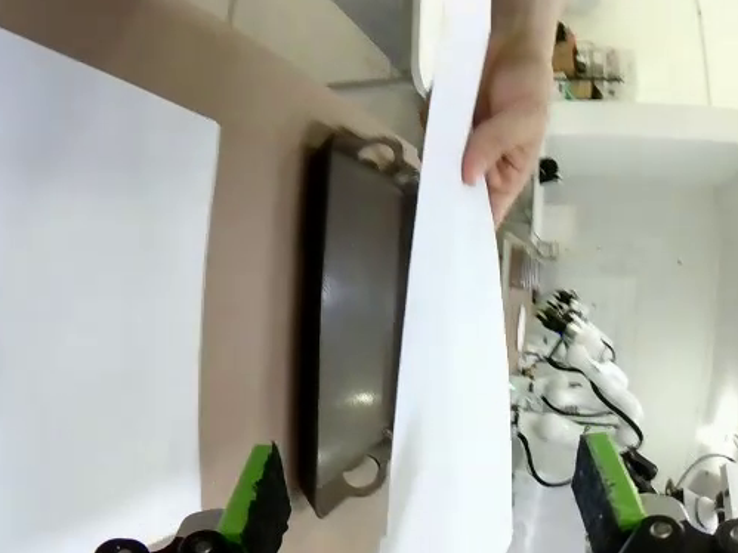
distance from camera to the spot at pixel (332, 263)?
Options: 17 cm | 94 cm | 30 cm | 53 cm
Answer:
53 cm
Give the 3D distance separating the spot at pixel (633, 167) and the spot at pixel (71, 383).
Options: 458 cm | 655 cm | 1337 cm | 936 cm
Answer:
458 cm
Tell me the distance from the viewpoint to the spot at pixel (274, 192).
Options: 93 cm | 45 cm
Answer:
45 cm
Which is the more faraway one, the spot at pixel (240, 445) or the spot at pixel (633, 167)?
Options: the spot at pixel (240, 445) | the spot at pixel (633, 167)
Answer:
the spot at pixel (633, 167)
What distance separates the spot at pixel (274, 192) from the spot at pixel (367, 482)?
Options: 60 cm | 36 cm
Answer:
36 cm
